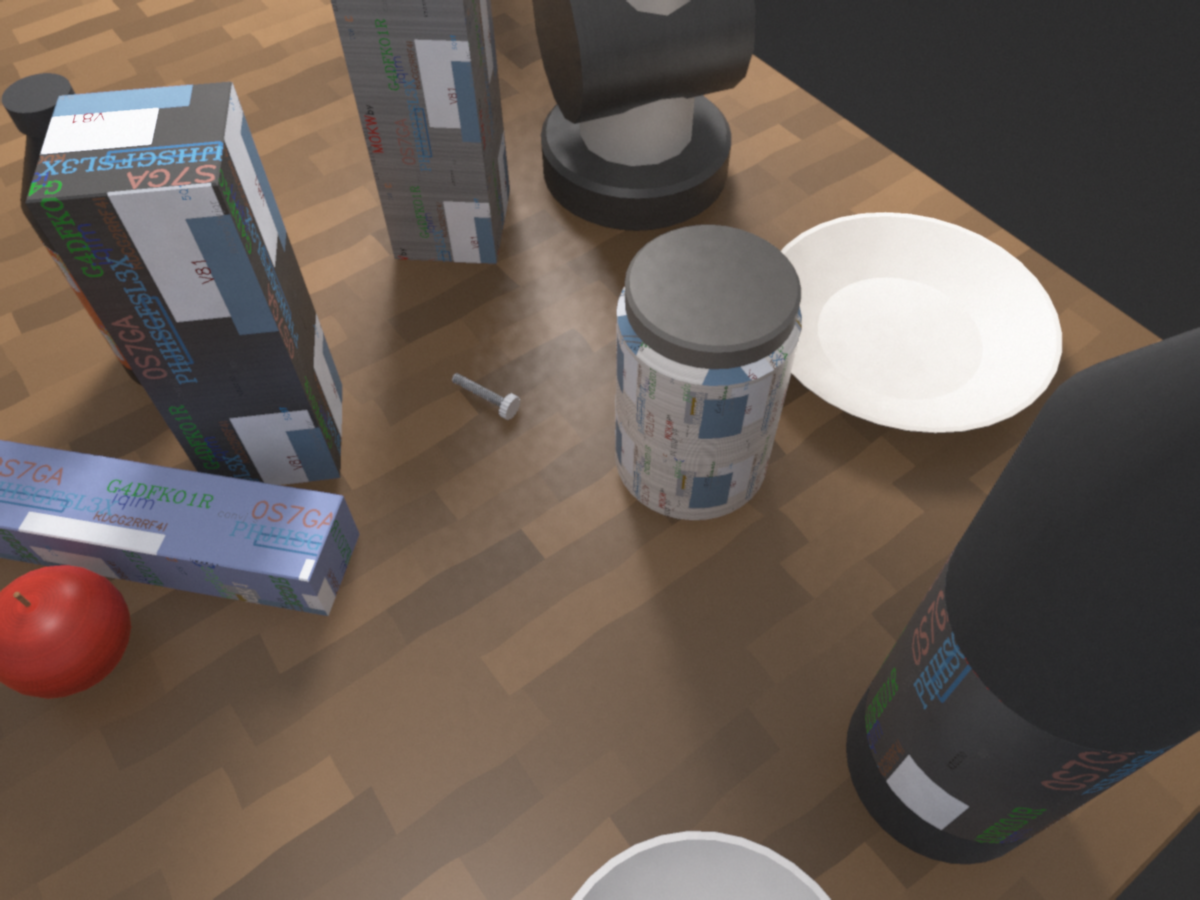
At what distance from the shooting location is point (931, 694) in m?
0.326

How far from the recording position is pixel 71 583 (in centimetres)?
42.8

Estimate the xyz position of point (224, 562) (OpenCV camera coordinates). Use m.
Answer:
(-0.178, 0.053, 0.447)

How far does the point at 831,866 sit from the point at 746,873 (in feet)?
0.156

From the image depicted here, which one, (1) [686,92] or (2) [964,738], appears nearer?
(2) [964,738]

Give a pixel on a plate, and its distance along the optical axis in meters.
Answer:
(920, 323), 0.579 meters

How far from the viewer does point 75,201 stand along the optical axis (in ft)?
1.158

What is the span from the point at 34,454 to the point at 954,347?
1.683 ft

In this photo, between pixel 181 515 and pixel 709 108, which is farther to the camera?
pixel 709 108

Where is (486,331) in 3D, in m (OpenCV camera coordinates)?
(-0.070, -0.073, 0.583)

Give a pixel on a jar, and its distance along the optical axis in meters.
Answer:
(703, 368), 0.402 meters

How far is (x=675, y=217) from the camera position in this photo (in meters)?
0.626

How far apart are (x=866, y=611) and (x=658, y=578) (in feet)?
0.345

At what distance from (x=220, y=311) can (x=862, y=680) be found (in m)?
0.339

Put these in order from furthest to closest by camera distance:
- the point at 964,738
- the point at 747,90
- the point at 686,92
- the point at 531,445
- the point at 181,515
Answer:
1. the point at 747,90
2. the point at 686,92
3. the point at 531,445
4. the point at 181,515
5. the point at 964,738

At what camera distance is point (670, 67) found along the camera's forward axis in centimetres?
55.0

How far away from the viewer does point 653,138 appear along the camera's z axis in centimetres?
60.3

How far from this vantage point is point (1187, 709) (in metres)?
0.249

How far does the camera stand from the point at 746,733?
43.9cm
